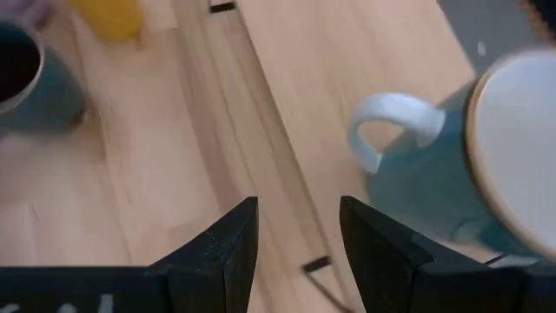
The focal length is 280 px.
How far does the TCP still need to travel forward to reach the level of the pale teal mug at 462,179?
15 millimetres
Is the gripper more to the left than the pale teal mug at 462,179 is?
Yes
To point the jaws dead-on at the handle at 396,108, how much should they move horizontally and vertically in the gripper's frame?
Right 48 millimetres, up 31 millimetres
